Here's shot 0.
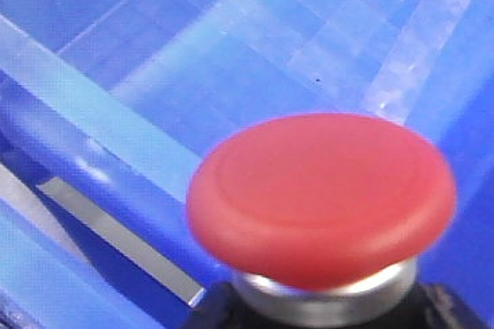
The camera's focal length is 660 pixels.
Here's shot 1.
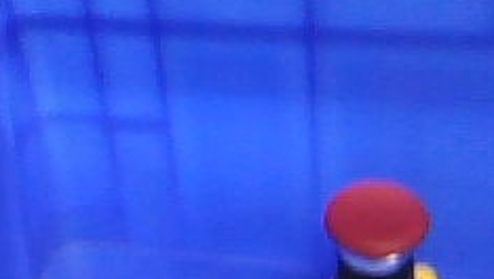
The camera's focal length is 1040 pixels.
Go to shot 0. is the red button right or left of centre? right
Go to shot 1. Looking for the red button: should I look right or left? right
